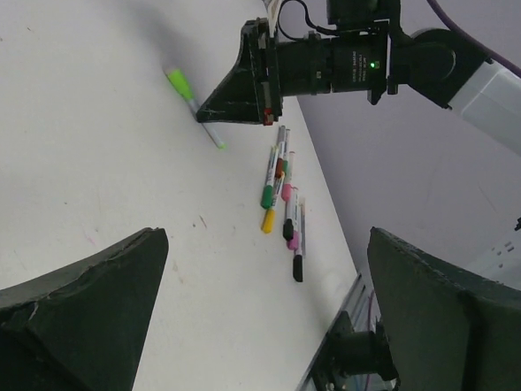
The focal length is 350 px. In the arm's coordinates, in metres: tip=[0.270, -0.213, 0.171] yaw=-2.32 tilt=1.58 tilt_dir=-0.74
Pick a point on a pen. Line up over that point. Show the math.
Pen: pixel (174, 75)
Going straight down, the gripper lands at: (56, 306)
Error right in the picture ≈ 0.014 m
Error up in the picture ≈ 0.268 m
Picture right, in the arm's axes = (cos(yaw), sin(yaw)) = (cos(-2.32), sin(-2.32)) = (-0.681, -0.732)
Picture up, in the arm's axes = (-sin(yaw), cos(yaw)) = (0.732, -0.681)
Move = error right × picture right + error up × picture up = 0.014 × (-0.681, -0.732) + 0.268 × (0.732, -0.681) = (0.187, -0.193) m
Target = tip + move = (0.270, -0.213) + (0.187, -0.193) = (0.457, -0.406) m
Length of the move = √(0.187² + (-0.193)²) = 0.269 m
Lined up to begin with (within 0.02 m)? 0.269 ≥ 0.02, so no
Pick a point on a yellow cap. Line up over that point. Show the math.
Yellow cap: pixel (269, 217)
Going straight down, the gripper lands at: (56, 306)
Error right in the picture ≈ 0.228 m
Error up in the picture ≈ 0.209 m
Picture right, in the arm's axes = (cos(yaw), sin(yaw)) = (cos(-2.32), sin(-2.32)) = (-0.681, -0.732)
Picture up, in the arm's axes = (-sin(yaw), cos(yaw)) = (0.732, -0.681)
Move = error right × picture right + error up × picture up = 0.228 × (-0.681, -0.732) + 0.209 × (0.732, -0.681) = (-0.002, -0.309) m
Target = tip + move = (0.270, -0.213) + (-0.002, -0.309) = (0.268, -0.522) m
Length of the move = √((-0.002)² + (-0.309)²) = 0.309 m
Lined up to begin with (within 0.02 m)? 0.309 ≥ 0.02, so no
